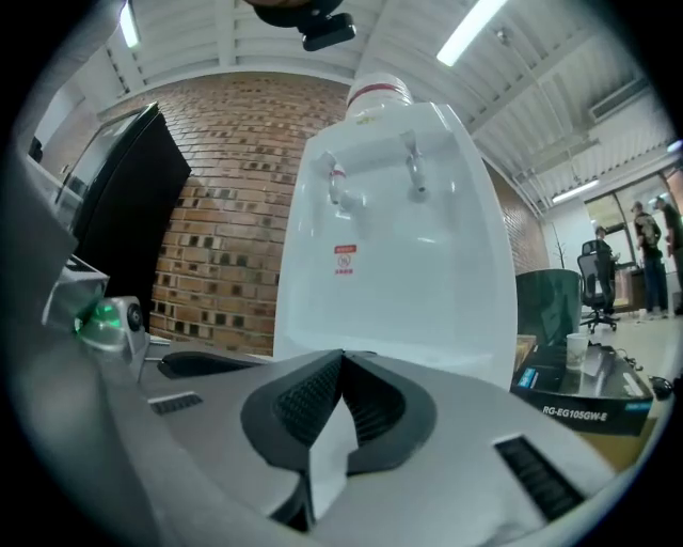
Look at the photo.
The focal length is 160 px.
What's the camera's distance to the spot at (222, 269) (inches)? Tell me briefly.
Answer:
The z-distance from the camera to the spot at (222, 269) is 21.7 inches.
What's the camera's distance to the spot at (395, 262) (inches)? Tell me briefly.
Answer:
The z-distance from the camera to the spot at (395, 262) is 7.7 inches.
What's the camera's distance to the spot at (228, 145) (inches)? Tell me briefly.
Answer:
The z-distance from the camera to the spot at (228, 145) is 24.7 inches.
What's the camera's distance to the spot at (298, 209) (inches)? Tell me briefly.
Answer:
The z-distance from the camera to the spot at (298, 209) is 9.7 inches.
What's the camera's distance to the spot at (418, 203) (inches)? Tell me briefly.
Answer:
The z-distance from the camera to the spot at (418, 203) is 7.7 inches.
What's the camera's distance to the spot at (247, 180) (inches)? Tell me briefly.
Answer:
The z-distance from the camera to the spot at (247, 180) is 24.8 inches.
